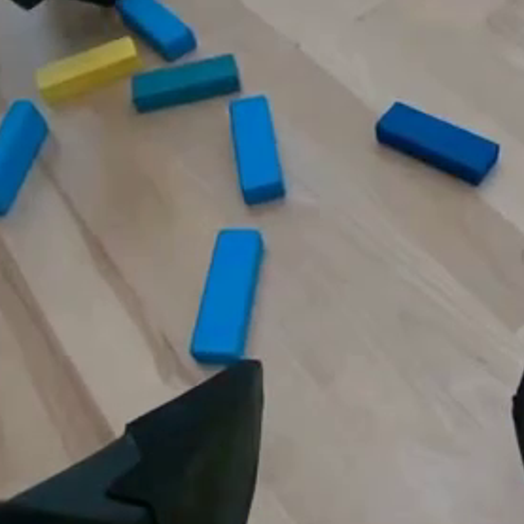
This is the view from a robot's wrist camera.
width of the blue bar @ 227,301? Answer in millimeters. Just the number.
27

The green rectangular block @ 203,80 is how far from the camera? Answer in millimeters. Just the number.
411

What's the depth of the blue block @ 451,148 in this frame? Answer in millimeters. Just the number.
357

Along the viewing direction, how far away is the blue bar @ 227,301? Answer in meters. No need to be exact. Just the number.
0.32

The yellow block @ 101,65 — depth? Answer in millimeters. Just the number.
431

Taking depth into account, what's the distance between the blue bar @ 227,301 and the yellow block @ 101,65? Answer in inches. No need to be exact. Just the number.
9

